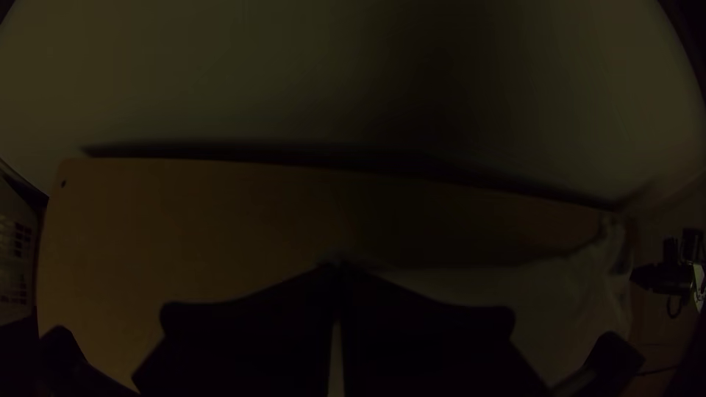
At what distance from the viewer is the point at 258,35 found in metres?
0.104

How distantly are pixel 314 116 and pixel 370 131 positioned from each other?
44 mm

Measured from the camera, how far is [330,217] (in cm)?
16.6

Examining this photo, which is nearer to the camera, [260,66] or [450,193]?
[260,66]

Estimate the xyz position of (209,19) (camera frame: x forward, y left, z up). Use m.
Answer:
(0.089, 0.063, 0.090)

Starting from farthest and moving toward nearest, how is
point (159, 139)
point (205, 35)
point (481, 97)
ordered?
point (159, 139) > point (481, 97) > point (205, 35)

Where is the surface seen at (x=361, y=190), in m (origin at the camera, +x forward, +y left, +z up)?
(0.176, -0.017, 0.007)

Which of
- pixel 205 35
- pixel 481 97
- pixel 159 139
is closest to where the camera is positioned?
pixel 205 35

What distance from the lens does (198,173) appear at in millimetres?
160

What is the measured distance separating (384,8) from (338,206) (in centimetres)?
12.3

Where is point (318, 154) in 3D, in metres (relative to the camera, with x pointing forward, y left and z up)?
(0.197, 0.014, 0.037)

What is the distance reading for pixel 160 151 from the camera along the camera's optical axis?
0.177 metres

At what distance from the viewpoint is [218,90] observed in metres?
0.137

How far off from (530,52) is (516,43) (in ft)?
0.045

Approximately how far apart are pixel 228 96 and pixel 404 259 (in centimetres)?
15.1

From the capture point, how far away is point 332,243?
0.160m

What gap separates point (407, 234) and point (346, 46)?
12.3 centimetres

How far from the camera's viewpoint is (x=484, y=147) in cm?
19.5

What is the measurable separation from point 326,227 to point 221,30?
0.437 feet

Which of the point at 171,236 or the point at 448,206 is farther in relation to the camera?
the point at 448,206

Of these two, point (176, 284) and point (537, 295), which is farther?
point (537, 295)

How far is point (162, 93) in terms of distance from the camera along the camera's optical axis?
0.129 meters

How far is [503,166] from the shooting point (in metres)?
0.223
